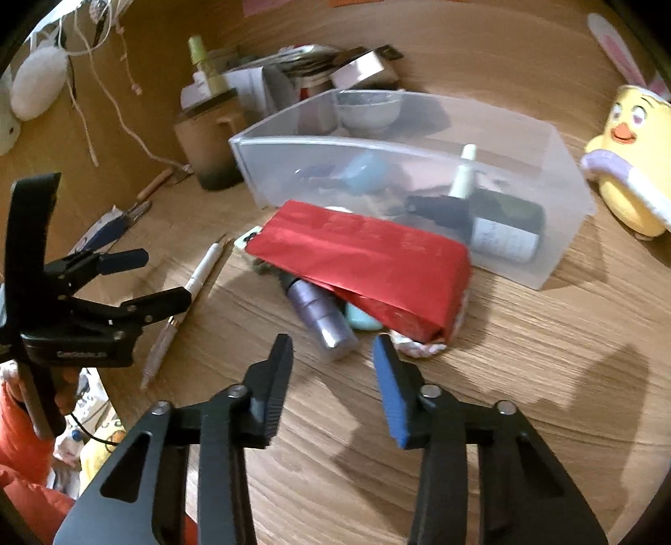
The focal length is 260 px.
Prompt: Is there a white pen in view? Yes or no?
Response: Yes

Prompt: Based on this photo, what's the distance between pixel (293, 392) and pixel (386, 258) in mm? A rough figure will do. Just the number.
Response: 86

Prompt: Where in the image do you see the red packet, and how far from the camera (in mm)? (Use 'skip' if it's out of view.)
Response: (369, 260), 133 millimetres

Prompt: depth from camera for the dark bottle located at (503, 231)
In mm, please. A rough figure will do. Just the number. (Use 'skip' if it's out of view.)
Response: 121

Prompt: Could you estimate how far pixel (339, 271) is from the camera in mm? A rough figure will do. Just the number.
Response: 133

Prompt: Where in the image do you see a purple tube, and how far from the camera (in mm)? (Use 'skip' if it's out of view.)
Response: (323, 319), 131 millimetres

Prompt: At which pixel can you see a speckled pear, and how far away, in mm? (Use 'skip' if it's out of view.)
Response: skip

